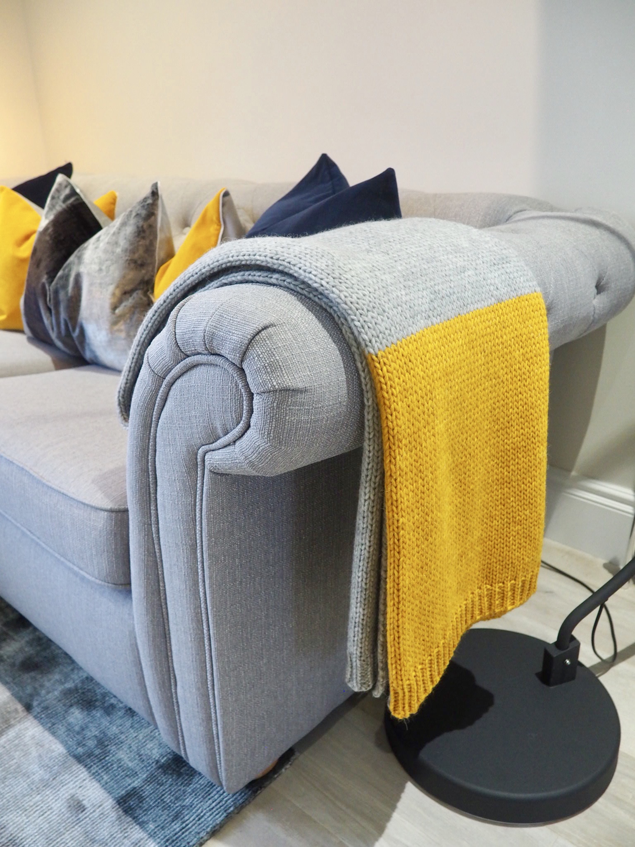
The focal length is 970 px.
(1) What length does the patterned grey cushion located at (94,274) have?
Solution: About 0.42 m.
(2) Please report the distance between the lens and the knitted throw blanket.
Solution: Somewhere near 1.23 m.
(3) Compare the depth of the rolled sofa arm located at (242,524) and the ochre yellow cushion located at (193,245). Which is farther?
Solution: The ochre yellow cushion is further.
